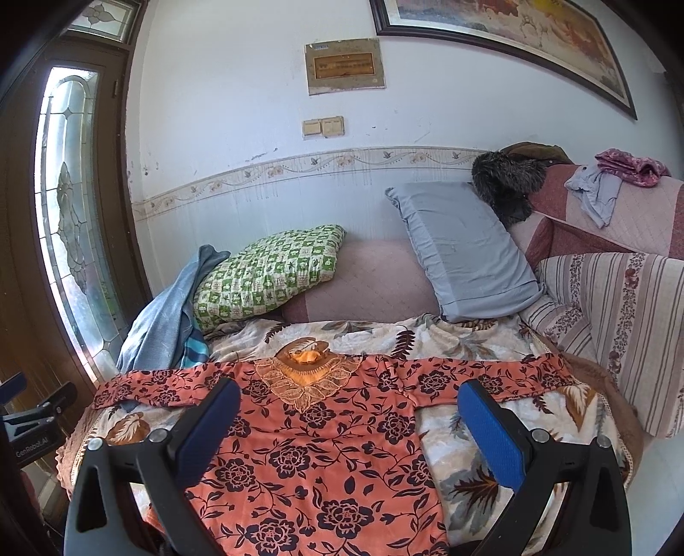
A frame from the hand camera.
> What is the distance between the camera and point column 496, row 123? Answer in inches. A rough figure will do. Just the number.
33
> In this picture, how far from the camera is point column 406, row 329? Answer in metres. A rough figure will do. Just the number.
0.76
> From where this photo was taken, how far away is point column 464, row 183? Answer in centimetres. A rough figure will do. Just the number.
93
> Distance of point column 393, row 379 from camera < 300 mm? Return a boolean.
False
